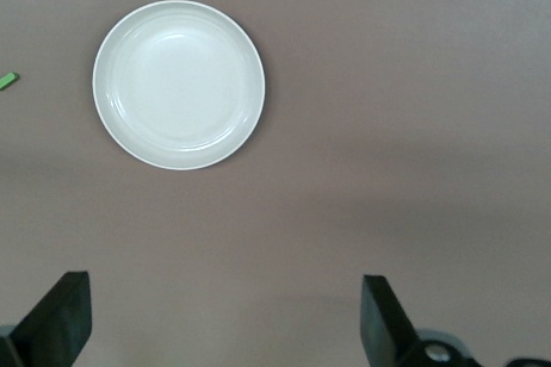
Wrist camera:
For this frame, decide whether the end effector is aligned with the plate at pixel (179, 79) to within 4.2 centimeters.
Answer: no
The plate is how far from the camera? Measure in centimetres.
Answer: 55.2 centimeters
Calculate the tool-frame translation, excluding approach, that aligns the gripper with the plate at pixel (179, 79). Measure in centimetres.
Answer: left by 8.2 centimeters; up by 6.0 centimeters
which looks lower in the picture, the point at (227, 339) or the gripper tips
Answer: the point at (227, 339)
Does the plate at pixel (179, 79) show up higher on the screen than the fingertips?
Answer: yes
